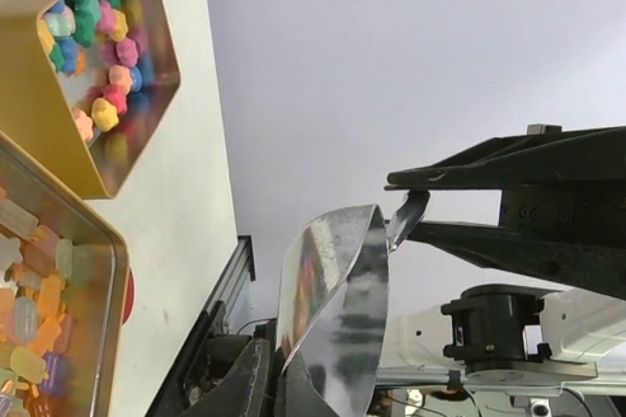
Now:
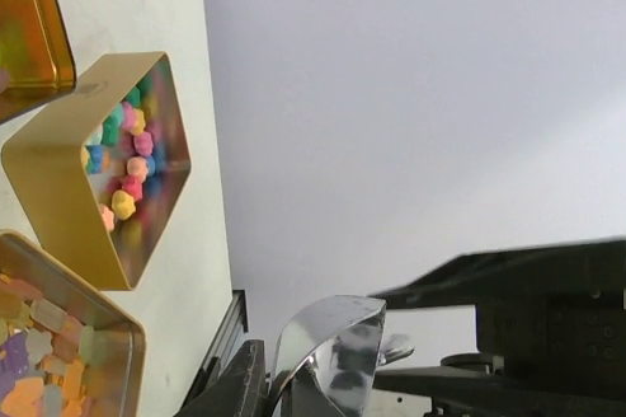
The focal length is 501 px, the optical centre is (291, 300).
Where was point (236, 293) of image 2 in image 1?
[242, 238]
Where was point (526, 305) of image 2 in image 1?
[552, 181]
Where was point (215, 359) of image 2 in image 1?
[219, 302]
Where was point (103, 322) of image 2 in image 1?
[83, 235]
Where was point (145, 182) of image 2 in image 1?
[130, 95]
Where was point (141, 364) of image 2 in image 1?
[124, 280]
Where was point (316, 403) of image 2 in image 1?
on the gripper
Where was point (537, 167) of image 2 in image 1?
[562, 93]
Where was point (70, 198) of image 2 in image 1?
[31, 83]
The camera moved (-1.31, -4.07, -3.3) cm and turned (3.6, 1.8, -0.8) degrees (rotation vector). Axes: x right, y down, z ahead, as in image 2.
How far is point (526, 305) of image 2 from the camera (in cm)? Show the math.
In image 1: (552, 181)
Lens distortion: small
Corrected for the turn = (552, 181) rotated by (-3.6, -1.8, 0.8) degrees = (531, 219)
Parallax in y = 219 - 305 = -86 px
Pixels from centre = 219 - 300 = -81 px
Depth = (focal length × move down - pixels from centre × move ahead) / parallax = (501 × (-4.07) - (-81) × (-3.3)) / (-86) = (-2039.07 - 267.3) / (-86) = -2306.37 / (-86) = 26.8 cm
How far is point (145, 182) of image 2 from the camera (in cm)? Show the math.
In image 1: (130, 95)
Lens distortion: small
Corrected for the turn = (130, 95) rotated by (-3.6, -1.8, 0.8) degrees = (119, 127)
Parallax in y = 127 - 182 = -55 px
Pixels from centre = 127 - 300 = -173 px
Depth = (focal length × move down - pixels from centre × move ahead) / parallax = (501 × (-4.07) - (-173) × (-3.3)) / (-55) = (-2039.07 - 570.9) / (-55) = -2609.97 / (-55) = 47.5 cm
